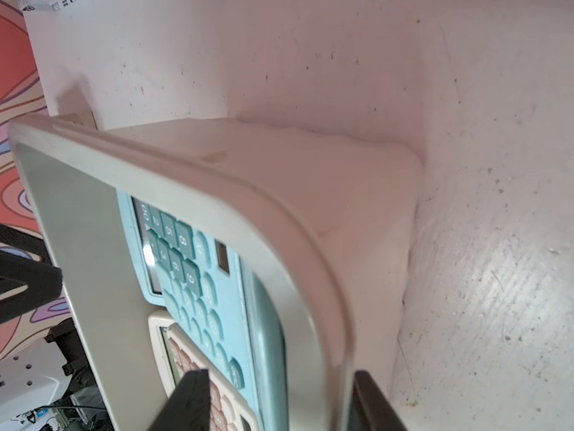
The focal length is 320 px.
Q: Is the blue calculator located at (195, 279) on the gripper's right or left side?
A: Left
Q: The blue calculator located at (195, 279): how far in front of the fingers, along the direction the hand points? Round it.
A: Around 6 cm
